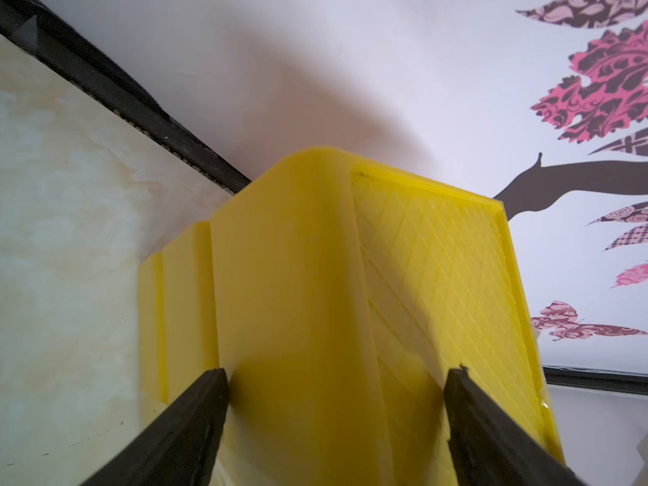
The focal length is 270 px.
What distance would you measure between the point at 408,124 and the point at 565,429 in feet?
2.803

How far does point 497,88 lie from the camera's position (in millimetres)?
202

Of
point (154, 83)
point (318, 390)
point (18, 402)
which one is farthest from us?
point (154, 83)

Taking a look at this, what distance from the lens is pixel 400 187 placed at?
0.334ft

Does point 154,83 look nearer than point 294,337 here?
No

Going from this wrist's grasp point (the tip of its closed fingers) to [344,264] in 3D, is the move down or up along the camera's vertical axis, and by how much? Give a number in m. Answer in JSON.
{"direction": "up", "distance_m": 0.042}

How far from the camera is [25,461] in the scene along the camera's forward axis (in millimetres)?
173

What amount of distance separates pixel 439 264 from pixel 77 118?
28.3cm

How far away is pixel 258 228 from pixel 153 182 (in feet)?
0.680

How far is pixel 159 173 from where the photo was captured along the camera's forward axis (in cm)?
24.9

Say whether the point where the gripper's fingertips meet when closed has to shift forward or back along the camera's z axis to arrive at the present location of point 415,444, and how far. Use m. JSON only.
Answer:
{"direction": "back", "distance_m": 0.020}

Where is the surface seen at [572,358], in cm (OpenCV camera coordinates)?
(55.9, 24.2, 60.6)

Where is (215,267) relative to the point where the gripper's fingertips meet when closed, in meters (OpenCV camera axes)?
(-0.046, -0.038, 0.014)

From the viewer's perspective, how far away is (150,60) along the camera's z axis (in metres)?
0.241

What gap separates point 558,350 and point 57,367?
80.7 cm

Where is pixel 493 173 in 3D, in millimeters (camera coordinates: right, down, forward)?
(168, -65, 264)

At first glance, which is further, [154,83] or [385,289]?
[154,83]

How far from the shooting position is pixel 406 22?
0.182m

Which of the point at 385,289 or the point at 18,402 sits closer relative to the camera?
the point at 385,289

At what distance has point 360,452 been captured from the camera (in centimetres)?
6.5

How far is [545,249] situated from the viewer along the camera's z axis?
1.105 feet

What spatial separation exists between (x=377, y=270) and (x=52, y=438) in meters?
0.240

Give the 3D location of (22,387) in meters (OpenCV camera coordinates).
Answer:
(-0.187, 0.084, 0.176)

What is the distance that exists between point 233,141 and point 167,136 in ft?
0.202

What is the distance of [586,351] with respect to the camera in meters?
0.558

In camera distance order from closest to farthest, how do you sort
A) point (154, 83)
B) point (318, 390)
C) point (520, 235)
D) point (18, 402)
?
point (318, 390) < point (18, 402) < point (154, 83) < point (520, 235)

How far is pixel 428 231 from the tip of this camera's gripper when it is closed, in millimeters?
66
